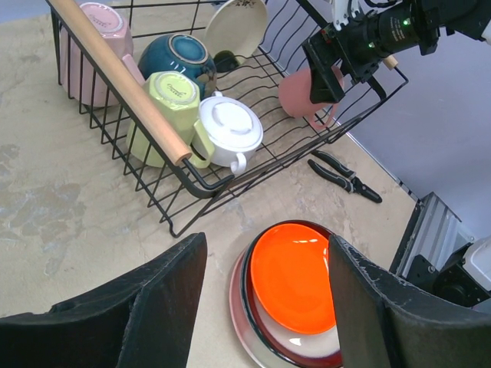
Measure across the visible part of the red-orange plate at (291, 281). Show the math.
Real span ≈ 14.4 cm
Endpoints: (286, 224), (296, 331)
Apparent span = √((296 − 286)² + (331 − 224)²) = 107 px
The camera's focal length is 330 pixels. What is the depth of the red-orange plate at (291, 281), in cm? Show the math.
Depth = focal length × real span / apparent span = 330 × 14.4 / 107 = 44.4 cm
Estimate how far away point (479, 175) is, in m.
0.70
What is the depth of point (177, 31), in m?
0.63
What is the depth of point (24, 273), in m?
0.34
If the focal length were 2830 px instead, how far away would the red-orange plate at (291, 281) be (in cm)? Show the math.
Depth = focal length × real span / apparent span = 2830 × 14.4 / 107 = 380.9 cm
